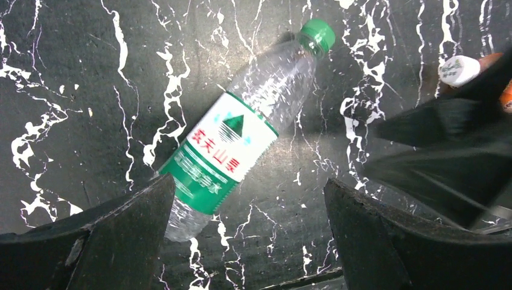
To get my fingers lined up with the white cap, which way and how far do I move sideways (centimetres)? Probably 19.0cm right.
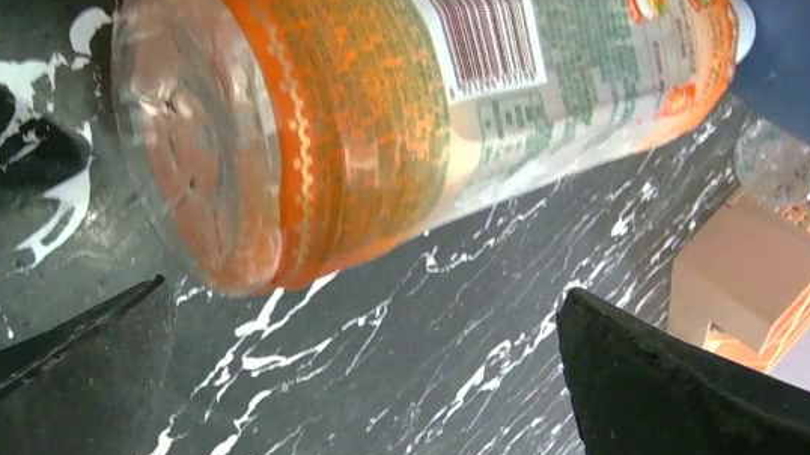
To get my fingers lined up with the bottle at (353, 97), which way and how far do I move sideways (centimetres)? Probably 0.1cm left.
